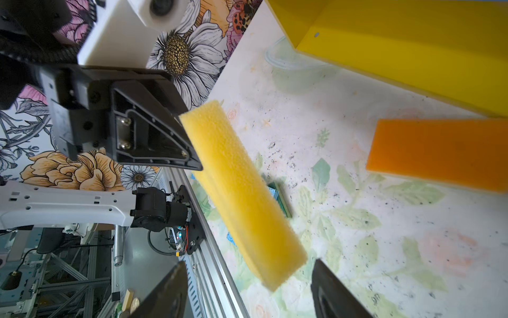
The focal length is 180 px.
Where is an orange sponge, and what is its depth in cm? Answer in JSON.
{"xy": [447, 151], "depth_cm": 19.6}
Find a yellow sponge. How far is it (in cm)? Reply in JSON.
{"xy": [270, 247], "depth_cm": 9.9}
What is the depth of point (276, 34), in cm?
47.3
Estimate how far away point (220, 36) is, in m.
0.595
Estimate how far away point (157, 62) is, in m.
0.547
